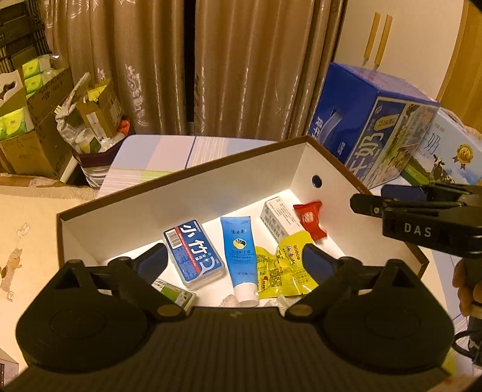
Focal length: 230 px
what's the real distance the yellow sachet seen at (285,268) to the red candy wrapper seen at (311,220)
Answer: approximately 9.4 centimetres
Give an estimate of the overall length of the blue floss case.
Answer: approximately 8.4 centimetres
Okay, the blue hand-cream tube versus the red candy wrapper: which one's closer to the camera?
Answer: the blue hand-cream tube
